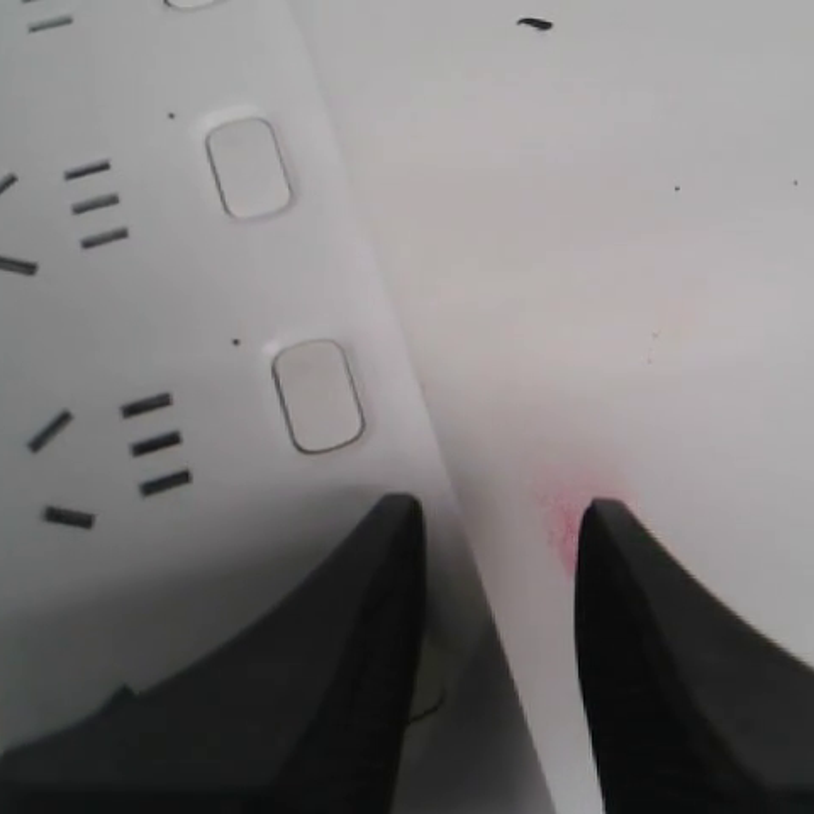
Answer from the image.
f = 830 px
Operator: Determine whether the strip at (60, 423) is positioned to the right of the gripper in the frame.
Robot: no
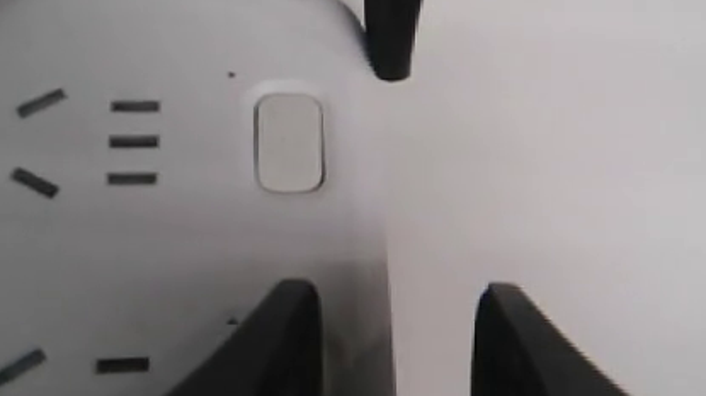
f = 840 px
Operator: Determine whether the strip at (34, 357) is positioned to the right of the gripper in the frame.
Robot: no
